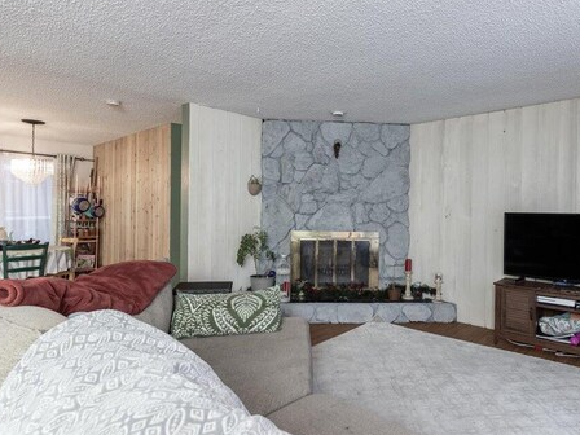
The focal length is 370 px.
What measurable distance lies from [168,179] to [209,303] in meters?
2.67

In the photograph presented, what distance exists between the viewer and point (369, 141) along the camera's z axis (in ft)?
14.9

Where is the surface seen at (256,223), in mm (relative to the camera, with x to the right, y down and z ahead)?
(-372, 62, 4609)

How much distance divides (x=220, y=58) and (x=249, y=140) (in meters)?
1.82

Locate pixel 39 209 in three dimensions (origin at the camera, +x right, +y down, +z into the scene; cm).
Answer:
(-397, -16, 660)

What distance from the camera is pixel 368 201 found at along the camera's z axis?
15.0 ft

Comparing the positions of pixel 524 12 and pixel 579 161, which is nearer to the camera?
pixel 524 12

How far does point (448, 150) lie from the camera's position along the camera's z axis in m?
4.18

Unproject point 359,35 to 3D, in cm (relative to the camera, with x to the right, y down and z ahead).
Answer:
(42, -109, 216)

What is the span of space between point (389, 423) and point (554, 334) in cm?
260

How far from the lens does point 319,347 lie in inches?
134

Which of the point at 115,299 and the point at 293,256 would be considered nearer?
the point at 115,299

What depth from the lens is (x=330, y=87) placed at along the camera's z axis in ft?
10.4

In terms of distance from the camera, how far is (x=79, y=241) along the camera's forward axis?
6.24 metres

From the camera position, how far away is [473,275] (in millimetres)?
3997

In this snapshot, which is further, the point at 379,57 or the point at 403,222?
the point at 403,222

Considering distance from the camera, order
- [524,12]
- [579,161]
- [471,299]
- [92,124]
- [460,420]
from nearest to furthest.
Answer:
1. [524,12]
2. [460,420]
3. [579,161]
4. [471,299]
5. [92,124]

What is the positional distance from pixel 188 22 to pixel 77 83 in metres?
1.74

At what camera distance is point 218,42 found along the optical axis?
2.38 m

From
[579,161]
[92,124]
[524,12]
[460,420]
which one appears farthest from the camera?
[92,124]

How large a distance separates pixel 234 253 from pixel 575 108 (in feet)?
12.5

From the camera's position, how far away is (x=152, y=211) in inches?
207

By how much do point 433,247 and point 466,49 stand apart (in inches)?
104
